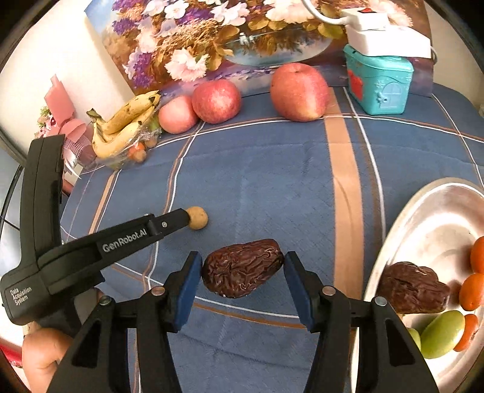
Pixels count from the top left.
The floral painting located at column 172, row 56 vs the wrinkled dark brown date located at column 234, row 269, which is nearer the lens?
the wrinkled dark brown date

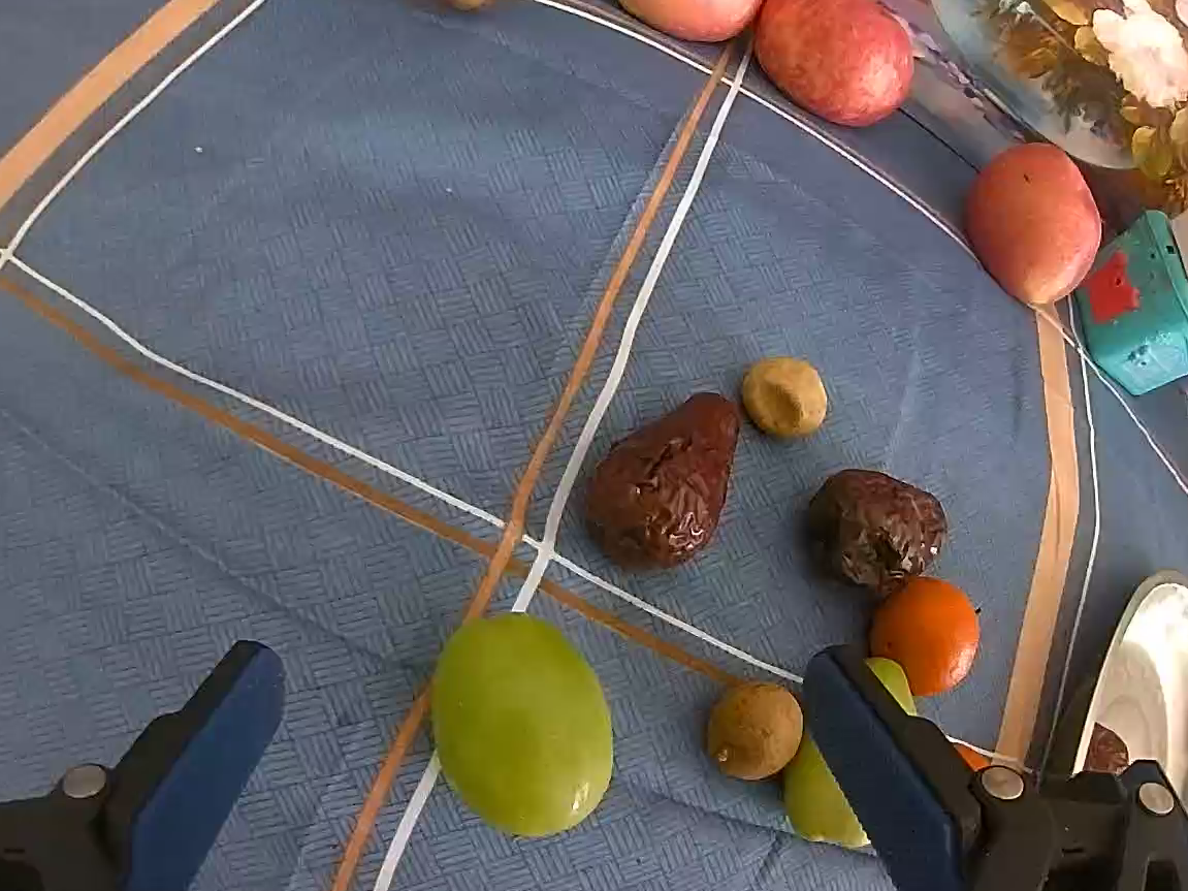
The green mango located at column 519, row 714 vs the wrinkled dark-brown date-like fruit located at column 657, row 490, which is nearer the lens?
the green mango

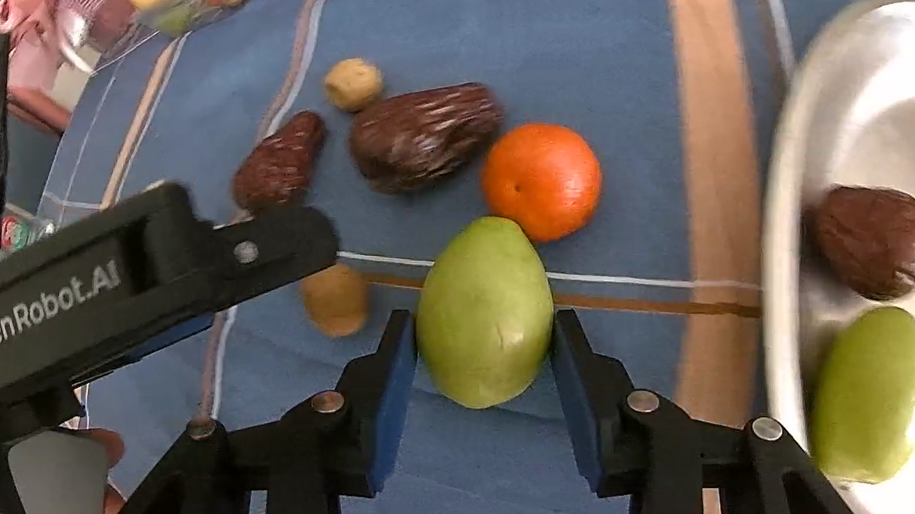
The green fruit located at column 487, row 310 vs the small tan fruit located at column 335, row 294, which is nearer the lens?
the green fruit

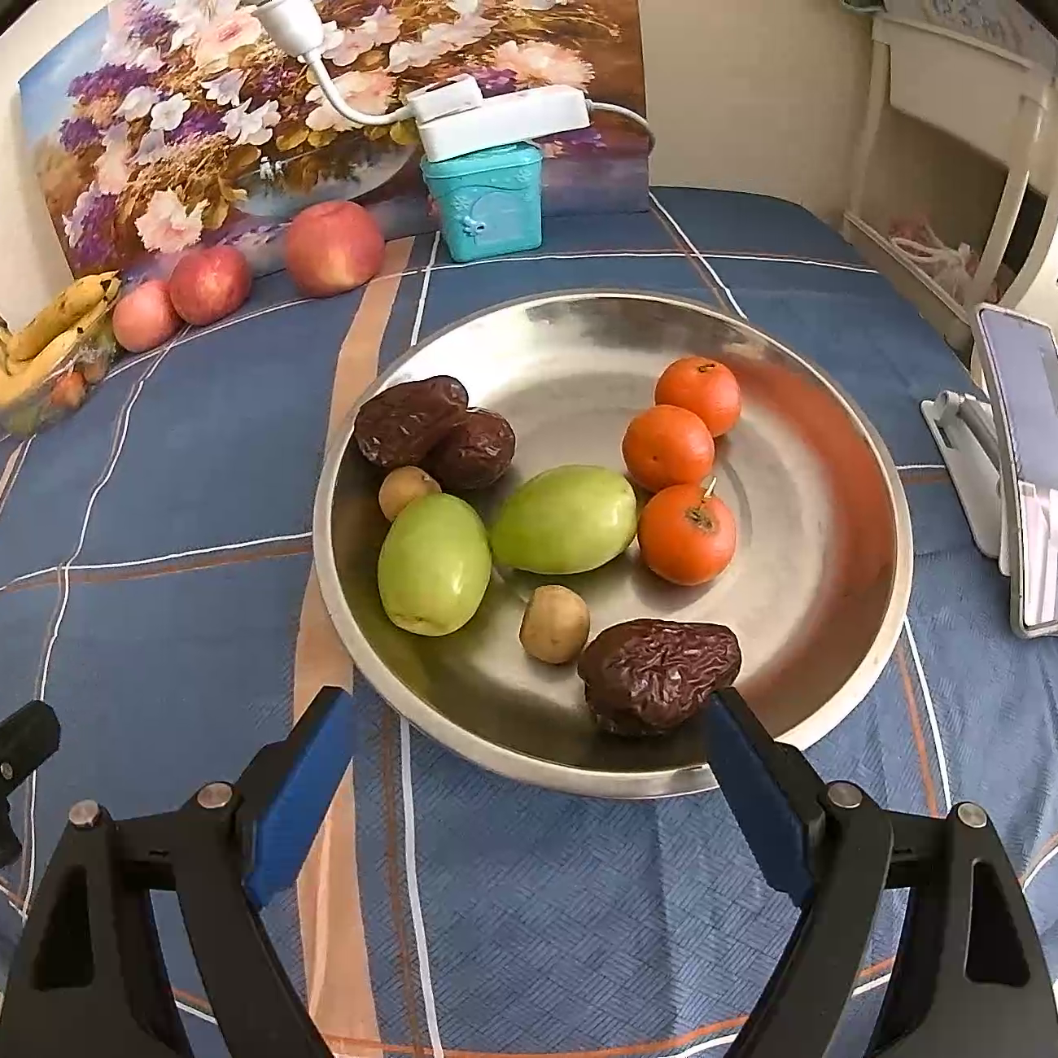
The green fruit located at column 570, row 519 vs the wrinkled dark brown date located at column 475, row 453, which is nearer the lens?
the green fruit

